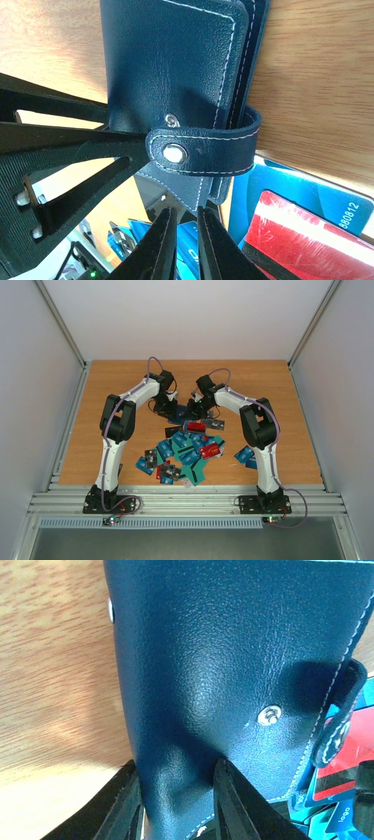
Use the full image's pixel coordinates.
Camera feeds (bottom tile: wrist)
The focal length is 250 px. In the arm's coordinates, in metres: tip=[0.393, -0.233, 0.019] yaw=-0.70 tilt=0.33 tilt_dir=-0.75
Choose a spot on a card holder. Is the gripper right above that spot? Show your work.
Card holder: at (231, 661)
Spot straight below the gripper: (179, 773)
Offset right in the picture ≈ 0.011 m
Offset up in the picture ≈ 0.049 m
Picture right, in the arm's axes = (cos(yaw), sin(yaw)) = (cos(-0.70), sin(-0.70)) = (0.765, -0.644)
Picture up, in the arm's axes = (-sin(yaw), cos(yaw)) = (0.644, 0.765)
Move = offset right × picture right + offset up × picture up = 0.011 × (0.765, -0.644) + 0.049 × (0.644, 0.765) = (0.040, 0.030) m
New position = tip + move = (0.393, -0.233) + (0.040, 0.030) = (0.433, -0.203) m
Distance to move = √(0.040² + 0.030²) = 0.050 m
Lined up (within 0.02 m)? 0.050 ≥ 0.02, so no
